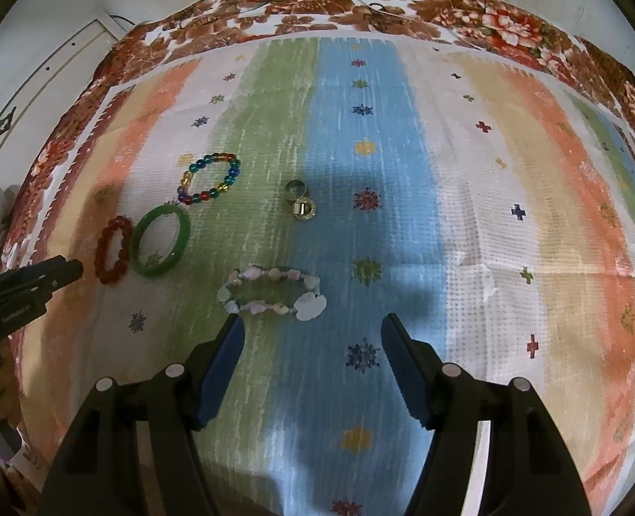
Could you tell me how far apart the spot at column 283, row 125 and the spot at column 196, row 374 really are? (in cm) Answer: 25.0
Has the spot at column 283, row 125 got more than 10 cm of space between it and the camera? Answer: Yes.
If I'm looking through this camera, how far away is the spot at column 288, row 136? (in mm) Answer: 240
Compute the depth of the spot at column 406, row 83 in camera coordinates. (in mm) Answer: 260
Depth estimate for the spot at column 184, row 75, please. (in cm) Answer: 33.5
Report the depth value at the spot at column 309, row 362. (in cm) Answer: 16.3
